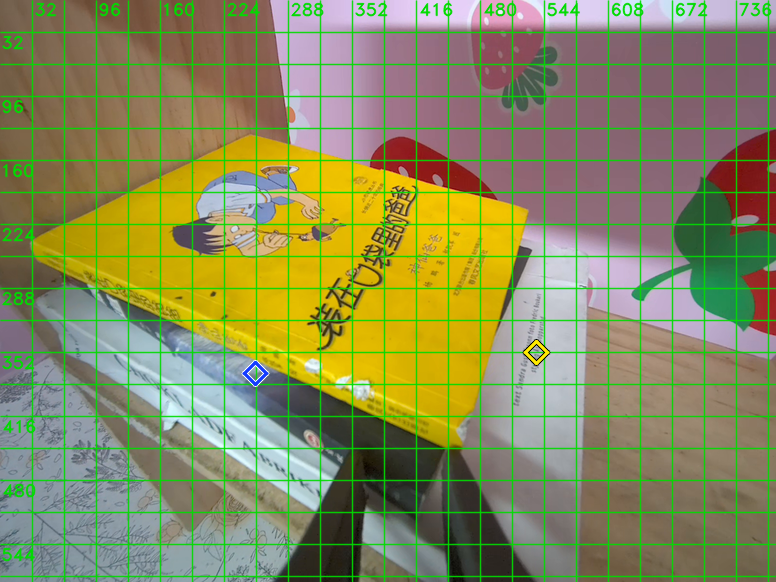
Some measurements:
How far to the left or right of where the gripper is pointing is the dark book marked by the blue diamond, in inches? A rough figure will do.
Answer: Left by 2 inches.
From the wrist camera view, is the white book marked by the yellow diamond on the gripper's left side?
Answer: No.
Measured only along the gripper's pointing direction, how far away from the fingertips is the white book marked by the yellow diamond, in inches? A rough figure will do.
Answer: 2 inches.
